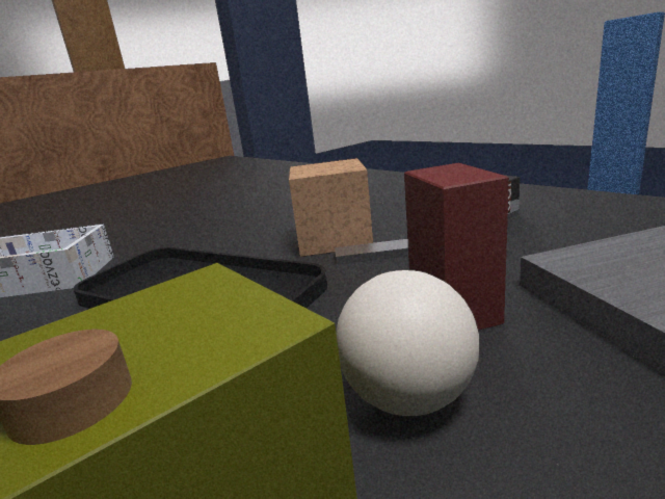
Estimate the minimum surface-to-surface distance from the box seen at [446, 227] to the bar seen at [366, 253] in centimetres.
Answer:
6.3
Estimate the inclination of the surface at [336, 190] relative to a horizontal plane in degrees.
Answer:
90
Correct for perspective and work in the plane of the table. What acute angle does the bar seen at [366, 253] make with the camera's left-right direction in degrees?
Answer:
2
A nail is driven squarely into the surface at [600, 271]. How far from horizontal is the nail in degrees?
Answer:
90
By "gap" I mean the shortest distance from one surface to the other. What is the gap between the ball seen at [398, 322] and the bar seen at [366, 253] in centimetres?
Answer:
12.7
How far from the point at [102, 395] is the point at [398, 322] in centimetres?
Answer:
9.2
